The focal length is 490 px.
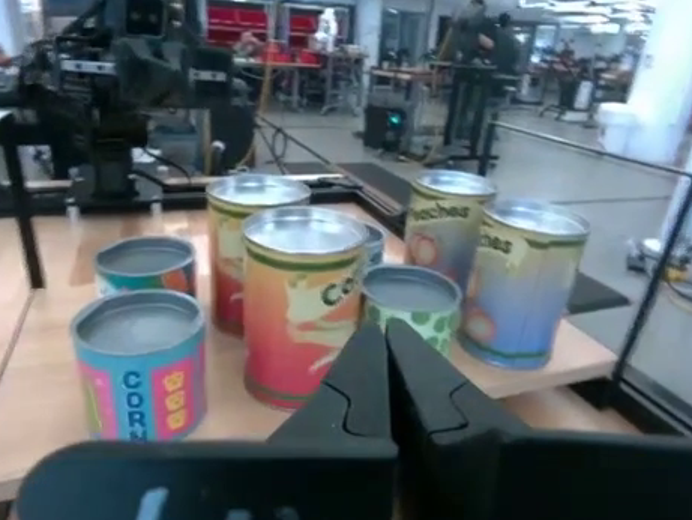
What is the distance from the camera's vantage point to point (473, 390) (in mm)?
72

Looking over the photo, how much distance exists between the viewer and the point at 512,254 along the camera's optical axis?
0.32m

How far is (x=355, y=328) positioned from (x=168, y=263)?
0.452 ft

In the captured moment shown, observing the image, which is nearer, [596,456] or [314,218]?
[596,456]

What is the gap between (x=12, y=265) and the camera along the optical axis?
51.4 centimetres

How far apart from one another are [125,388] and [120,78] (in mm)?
378

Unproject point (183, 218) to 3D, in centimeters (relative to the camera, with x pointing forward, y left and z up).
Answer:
(68.3, 23.2, 5.9)

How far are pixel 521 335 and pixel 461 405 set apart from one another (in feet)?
0.95

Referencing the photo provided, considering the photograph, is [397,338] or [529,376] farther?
[529,376]

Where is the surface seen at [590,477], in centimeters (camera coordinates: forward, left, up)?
(3.5, -1.8, -1.6)

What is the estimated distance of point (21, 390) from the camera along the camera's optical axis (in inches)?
10.80

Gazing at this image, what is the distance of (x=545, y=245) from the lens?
1.021 ft

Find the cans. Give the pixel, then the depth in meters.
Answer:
(297, 305), 0.255 meters

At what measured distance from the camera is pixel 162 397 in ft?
0.80

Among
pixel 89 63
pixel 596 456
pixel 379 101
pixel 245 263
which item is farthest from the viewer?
pixel 379 101

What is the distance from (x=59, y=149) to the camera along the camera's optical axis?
39.71 inches

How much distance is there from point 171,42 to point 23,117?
664mm

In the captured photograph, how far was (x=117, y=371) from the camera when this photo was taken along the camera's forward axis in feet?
0.75
